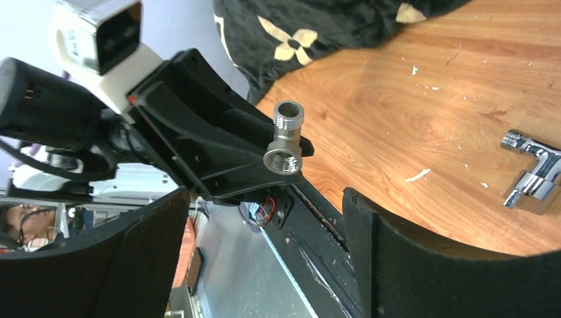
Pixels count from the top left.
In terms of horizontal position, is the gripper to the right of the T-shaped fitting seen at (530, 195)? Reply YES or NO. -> NO
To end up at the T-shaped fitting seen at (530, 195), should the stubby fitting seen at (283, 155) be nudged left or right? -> right
